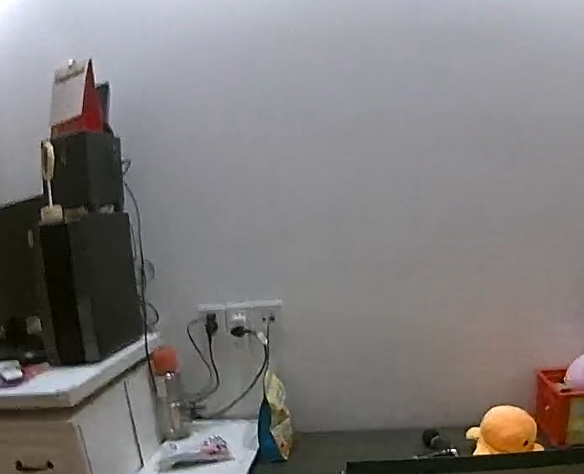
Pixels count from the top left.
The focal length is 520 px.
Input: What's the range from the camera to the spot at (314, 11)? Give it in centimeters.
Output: 141.6 centimeters.
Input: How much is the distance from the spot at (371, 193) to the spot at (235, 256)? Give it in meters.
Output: 0.415 meters.
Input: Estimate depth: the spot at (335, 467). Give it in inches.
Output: 46.7 inches.
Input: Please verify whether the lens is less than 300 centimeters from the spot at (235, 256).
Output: Yes.
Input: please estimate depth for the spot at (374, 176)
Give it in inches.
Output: 55.1 inches.
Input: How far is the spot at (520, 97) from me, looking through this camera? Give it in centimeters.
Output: 133.7 centimeters.
